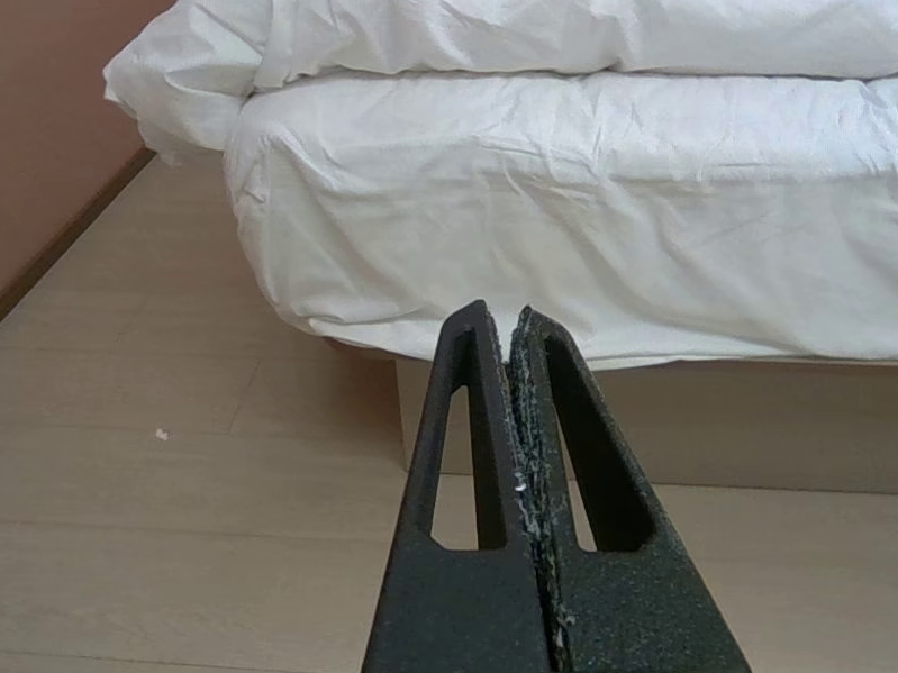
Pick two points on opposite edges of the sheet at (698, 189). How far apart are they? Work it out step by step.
Real span ≈ 29.9 cm
Edge pixels: (697, 357), (699, 77)
Apparent span = √((699 − 697)² + (357 − 77)²) = 280 px
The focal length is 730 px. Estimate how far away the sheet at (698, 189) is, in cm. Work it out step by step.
Distance from the camera = focal length × real span / apparent span = 730 × 29.9 / 280 = 78.0 cm
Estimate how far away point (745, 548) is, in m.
1.01
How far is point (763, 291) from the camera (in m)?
0.77
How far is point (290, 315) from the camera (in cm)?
89.8
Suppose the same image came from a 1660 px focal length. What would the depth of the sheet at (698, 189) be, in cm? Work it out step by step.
Distance from the camera = focal length × real span / apparent span = 1660 × 29.9 / 280 = 177.3 cm
